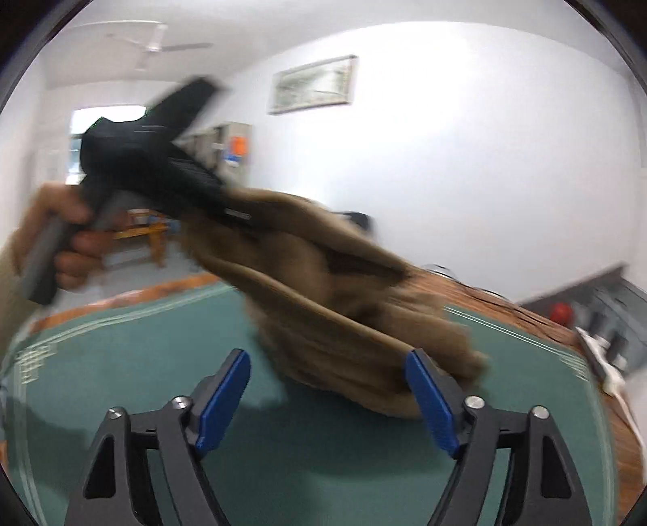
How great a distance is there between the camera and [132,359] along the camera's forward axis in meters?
0.217

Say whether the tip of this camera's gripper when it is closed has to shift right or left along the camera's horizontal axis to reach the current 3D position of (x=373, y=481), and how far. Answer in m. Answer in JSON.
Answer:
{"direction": "right", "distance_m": 0.034}

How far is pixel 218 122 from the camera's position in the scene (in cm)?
328.9

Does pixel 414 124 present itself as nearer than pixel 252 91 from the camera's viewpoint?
Yes

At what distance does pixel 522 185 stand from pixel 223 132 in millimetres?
3290

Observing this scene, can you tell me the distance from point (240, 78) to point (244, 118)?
2.921 ft

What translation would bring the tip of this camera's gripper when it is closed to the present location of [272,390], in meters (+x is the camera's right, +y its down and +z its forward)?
(-0.054, 0.066, 0.092)

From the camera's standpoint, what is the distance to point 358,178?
210.2cm

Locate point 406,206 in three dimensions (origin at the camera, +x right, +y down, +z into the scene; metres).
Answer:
(0.655, -0.642, 1.904)

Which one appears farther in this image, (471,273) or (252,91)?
(252,91)

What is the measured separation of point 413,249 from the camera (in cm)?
195.5

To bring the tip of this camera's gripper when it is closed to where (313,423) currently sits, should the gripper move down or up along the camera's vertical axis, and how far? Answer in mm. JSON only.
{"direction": "down", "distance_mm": 83}

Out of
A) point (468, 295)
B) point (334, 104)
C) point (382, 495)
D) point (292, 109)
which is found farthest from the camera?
point (292, 109)

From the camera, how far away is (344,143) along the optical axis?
208.8 cm

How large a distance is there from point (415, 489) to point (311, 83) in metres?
3.111

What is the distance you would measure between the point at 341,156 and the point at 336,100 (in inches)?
25.69

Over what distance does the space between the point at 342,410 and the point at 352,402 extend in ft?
0.047

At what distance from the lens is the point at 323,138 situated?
2.213m

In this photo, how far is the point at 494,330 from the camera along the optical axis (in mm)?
400

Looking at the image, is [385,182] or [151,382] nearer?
[151,382]

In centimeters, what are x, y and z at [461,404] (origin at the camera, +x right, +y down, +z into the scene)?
(4.8, 4.2, 7.1)

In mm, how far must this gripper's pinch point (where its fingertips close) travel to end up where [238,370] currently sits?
51

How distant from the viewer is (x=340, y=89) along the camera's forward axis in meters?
1.932

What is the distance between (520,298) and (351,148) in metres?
1.949

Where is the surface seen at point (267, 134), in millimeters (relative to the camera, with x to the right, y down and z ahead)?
(-738, -1882, 2660)

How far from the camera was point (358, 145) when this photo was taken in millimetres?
2009

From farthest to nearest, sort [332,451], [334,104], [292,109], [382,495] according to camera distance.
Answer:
[292,109] > [334,104] > [332,451] > [382,495]
